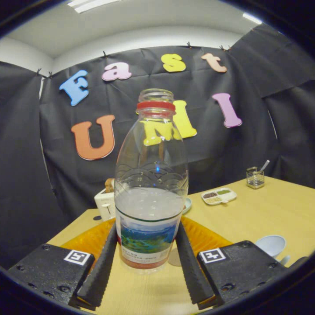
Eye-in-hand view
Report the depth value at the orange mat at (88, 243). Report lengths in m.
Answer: 0.083 meters
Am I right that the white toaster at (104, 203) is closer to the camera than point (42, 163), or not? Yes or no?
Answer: yes
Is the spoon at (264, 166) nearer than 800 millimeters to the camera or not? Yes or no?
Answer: yes
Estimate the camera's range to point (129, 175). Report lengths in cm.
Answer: 9.4 centimeters
